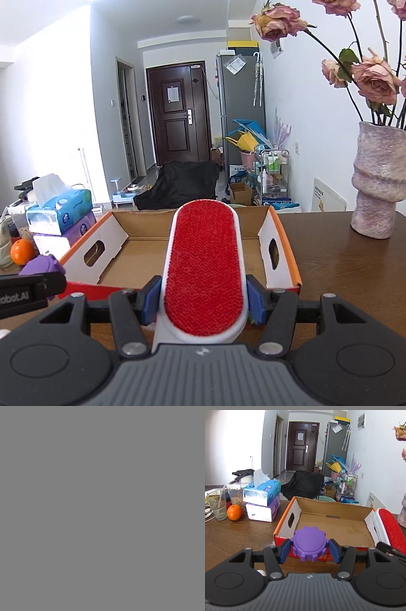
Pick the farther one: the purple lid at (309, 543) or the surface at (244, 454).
the surface at (244, 454)
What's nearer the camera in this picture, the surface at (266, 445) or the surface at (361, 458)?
the surface at (361, 458)
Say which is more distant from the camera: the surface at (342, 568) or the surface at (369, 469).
the surface at (369, 469)
